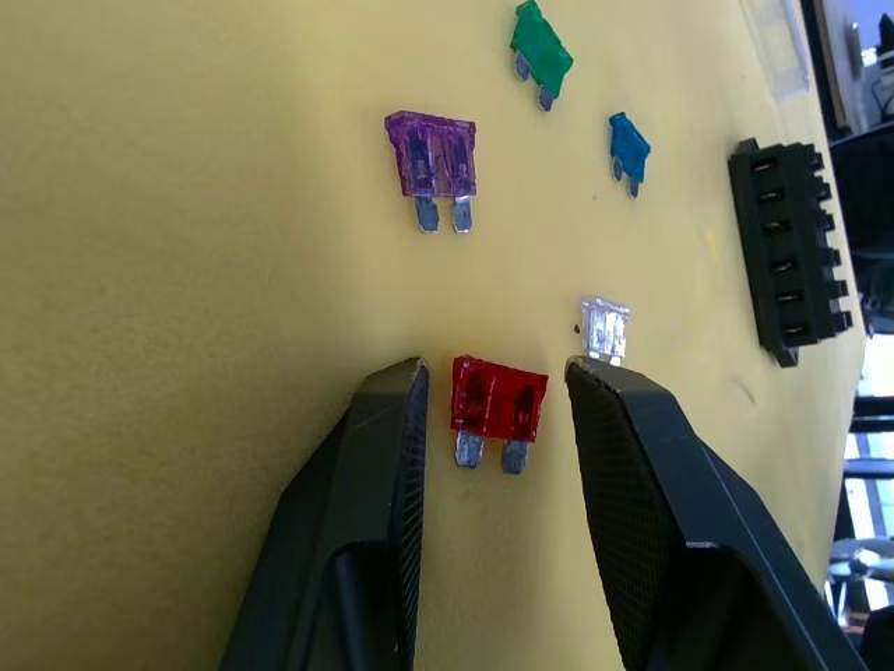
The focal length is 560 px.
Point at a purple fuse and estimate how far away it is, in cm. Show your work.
Position in the image: (433, 146)
Edges: (430, 115), (430, 231)
Apparent size = 231 - 115 = 116 px
Actual size ≈ 2.1 cm
Distance = focal length · actual size / apparent size = 560 · 2.1 / 116 = 10.1 cm
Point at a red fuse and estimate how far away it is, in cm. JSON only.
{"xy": [497, 399], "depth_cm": 10.0}
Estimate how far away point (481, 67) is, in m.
0.120
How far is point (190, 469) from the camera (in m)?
0.068
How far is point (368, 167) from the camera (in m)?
0.094
